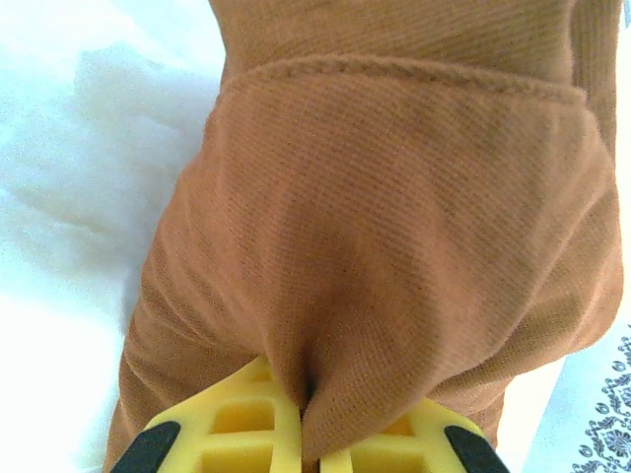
### Tell me the depth offset from pixel (388, 444) to pixel (81, 103).
3.6 centimeters.

### Tell me the depth offset from the pants at (395, 226) to pixel (115, 420).
5.9 centimeters.

### Tell me the depth offset from pixel (574, 296) to pixel (102, 449).
5.4 centimeters.

### Pick the nearer of pixel (143, 290) and pixel (489, 42).
Pixel (489, 42).

